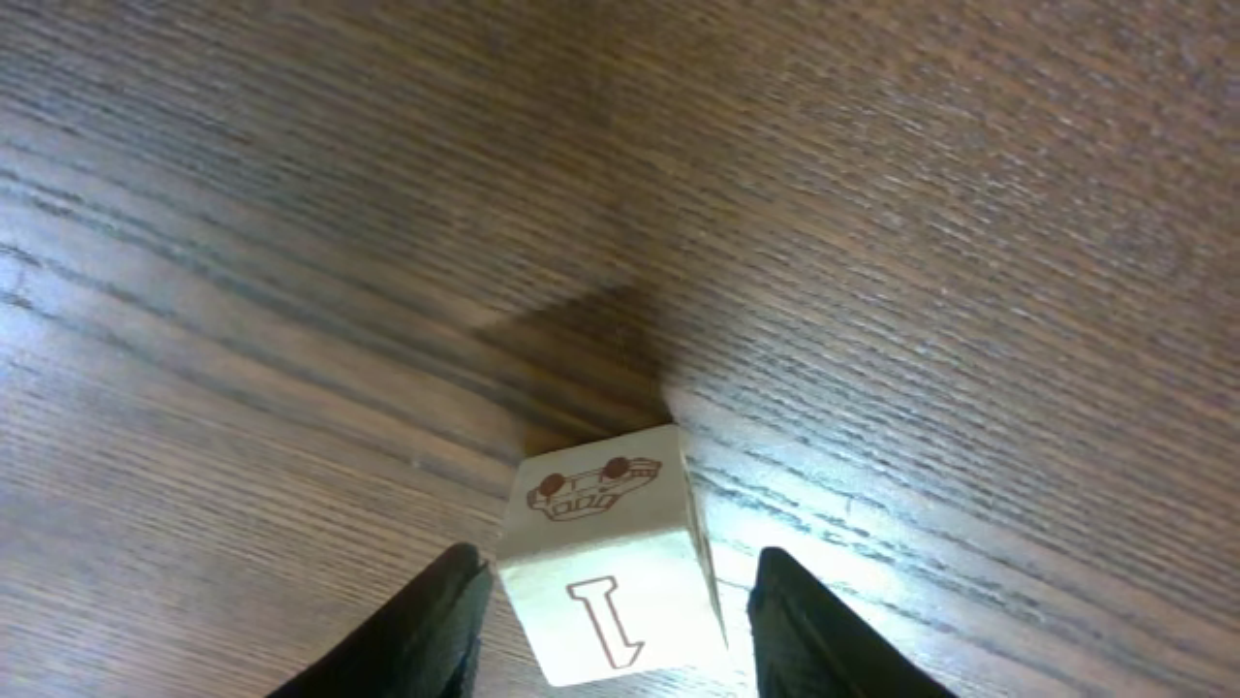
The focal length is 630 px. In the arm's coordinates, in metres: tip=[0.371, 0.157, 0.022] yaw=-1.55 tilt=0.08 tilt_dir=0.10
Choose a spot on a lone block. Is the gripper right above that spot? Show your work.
Lone block: at (605, 569)
Going straight down, the gripper lands at: (613, 577)
Gap right in the picture ≈ -0.001 m
Gap up in the picture ≈ 0.003 m
Picture right, in the arm's axes = (cos(yaw), sin(yaw)) = (cos(-1.55), sin(-1.55)) = (0.021, -1.000)
Picture up, in the arm's axes = (-sin(yaw), cos(yaw)) = (1.000, 0.021)
Move = gap right × picture right + gap up × picture up = -0.001 × (0.021, -1.000) + 0.003 × (1.000, 0.021) = (0.003, 0.001) m
New position = tip + move = (0.371, 0.157) + (0.003, 0.001) = (0.374, 0.158) m
Distance to move = √(0.003² + 0.001²) = 0.003 m
Lined up (within 0.02 m)? 0.003 < 0.02, so yes
